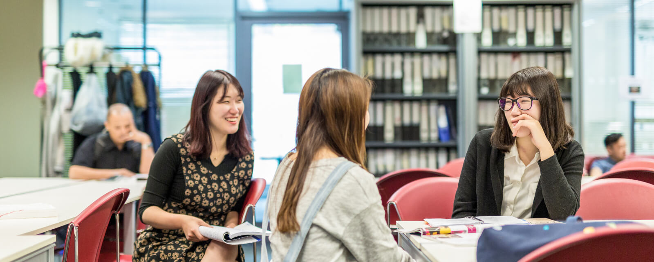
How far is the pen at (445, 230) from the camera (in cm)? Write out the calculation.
Opposite edges: (420, 231), (476, 228)
Actual size parallel to the image plane: about 16.6 cm
Size in pixels = sqrt((476 - 420)^2 + (231 - 228)^2) = 56 px
Focal length: about 440 px
Depth = focal length * actual size / size in pixels = 440 * 16.6 / 56 = 130.4 cm
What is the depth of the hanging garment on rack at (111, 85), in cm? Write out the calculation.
Opposite edges: (110, 64), (112, 103)
Actual size parallel to the image plane: about 38.7 cm
Size in pixels = sqrt((112 - 110)^2 + (103 - 64)^2) = 39 px
Depth = focal length * actual size / size in pixels = 440 * 38.7 / 39 = 436.6 cm
